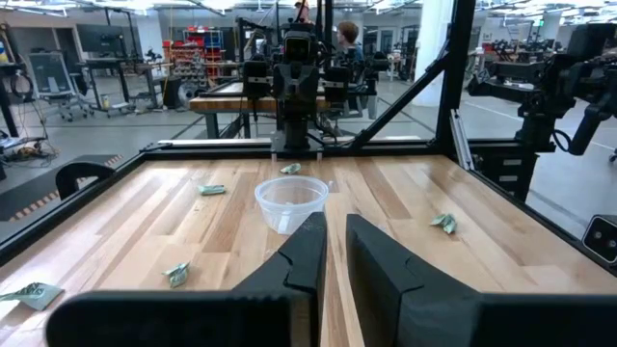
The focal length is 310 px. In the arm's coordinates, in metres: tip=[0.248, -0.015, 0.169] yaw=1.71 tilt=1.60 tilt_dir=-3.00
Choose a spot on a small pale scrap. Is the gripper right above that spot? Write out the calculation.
Small pale scrap: at (37, 294)
Spot straight below the gripper: below the image
Error right in the image ~ -0.303 m
Error up in the image ~ 0.170 m
Image right, in the arm's axes = (cos(yaw), sin(yaw)) = (cos(1.71), sin(1.71)) = (-0.139, 0.990)
Image up, in the arm's axes = (-sin(yaw), cos(yaw)) = (-0.990, -0.139)
Move = error right * image right + error up * image up = -0.303 * (-0.139, 0.990) + 0.170 * (-0.990, -0.139) = (-0.126, -0.324) m
New position = tip + move = (0.248, -0.015) + (-0.126, -0.324) = (0.122, -0.339) m
Distance to move = sqrt((-0.126)**2 + (-0.324)**2) = 0.348 m
Lined up (within 0.02 m)? 0.348 >= 0.02, so no
